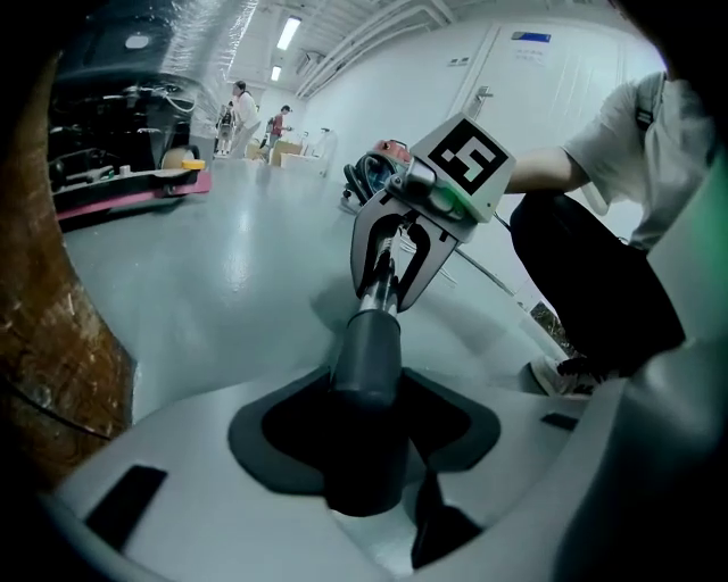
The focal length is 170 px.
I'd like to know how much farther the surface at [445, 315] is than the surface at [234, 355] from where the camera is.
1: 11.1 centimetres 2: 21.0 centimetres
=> 2
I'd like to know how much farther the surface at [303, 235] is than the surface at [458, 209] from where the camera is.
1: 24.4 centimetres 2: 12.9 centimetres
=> 1
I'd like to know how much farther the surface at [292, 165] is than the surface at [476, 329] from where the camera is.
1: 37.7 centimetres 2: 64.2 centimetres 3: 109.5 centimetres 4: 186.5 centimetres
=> 4
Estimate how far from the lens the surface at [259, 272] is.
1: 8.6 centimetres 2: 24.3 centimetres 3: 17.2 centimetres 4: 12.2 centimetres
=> 2
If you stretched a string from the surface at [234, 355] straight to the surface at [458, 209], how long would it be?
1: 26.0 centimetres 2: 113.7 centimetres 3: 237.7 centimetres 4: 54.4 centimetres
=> 1
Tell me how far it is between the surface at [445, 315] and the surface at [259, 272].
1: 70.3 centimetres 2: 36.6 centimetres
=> 2
